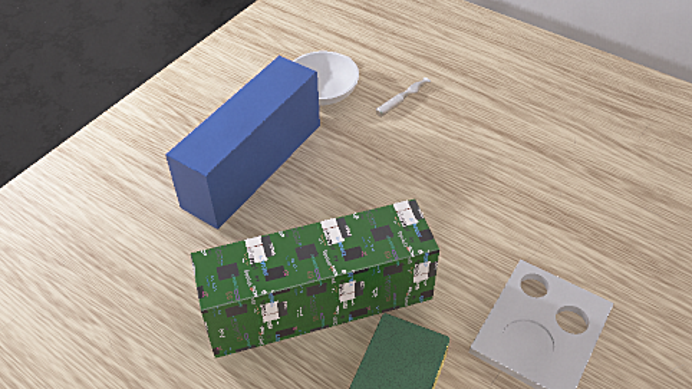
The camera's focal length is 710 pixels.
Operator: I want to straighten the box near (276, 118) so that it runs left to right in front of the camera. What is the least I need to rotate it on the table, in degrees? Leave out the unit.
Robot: 56
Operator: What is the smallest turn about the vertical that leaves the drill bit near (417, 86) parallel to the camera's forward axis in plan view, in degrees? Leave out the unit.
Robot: 47
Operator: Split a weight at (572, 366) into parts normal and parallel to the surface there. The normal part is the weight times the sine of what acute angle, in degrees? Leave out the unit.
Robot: 90
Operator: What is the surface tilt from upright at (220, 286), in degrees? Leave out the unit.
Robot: 90
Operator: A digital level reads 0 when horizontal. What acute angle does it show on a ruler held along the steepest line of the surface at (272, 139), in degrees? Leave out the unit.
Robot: 90
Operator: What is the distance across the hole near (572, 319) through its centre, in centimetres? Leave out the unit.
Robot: 3
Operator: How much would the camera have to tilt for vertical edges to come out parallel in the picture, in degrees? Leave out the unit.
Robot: 50
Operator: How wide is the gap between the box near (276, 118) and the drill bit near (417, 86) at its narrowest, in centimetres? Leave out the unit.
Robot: 7
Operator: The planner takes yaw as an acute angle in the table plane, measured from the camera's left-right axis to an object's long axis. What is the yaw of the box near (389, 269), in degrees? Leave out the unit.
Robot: 17
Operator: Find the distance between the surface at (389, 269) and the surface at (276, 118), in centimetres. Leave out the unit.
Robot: 23
